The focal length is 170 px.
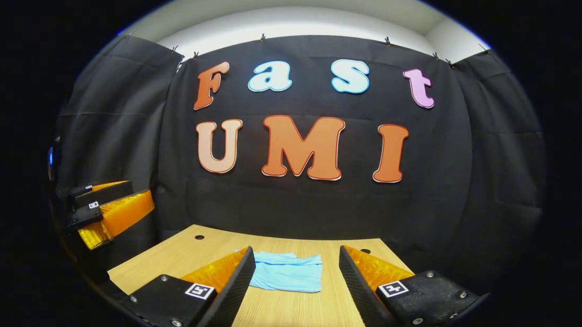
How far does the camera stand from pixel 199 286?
2.43 inches

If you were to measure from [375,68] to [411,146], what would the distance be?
1.745 ft

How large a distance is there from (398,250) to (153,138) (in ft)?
4.938

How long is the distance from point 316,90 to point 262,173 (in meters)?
0.532

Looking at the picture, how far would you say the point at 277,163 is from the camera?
758 mm

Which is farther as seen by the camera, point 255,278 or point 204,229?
point 204,229

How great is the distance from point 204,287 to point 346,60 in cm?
107.3

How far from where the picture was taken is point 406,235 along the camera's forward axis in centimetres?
65.0

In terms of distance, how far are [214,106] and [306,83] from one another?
1.694 ft

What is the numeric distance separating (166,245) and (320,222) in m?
0.743

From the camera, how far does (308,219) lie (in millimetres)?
761

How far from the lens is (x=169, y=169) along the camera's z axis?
2.554ft

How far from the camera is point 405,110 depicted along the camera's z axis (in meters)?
0.693

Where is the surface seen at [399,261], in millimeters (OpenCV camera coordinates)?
(441, 439, 466)

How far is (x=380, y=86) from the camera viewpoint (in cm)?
71.8

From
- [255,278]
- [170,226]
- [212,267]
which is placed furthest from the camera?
[170,226]

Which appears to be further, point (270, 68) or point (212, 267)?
point (270, 68)

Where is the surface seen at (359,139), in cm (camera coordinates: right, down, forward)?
(31.2, -13.0, 72.1)

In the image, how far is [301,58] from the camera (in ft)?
2.560

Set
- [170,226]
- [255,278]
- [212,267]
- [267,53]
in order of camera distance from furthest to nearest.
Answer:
[267,53]
[170,226]
[255,278]
[212,267]

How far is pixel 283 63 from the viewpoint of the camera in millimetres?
792

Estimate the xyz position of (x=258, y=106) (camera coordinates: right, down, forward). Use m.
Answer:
(-0.161, -0.328, 0.791)

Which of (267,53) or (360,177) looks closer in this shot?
(360,177)
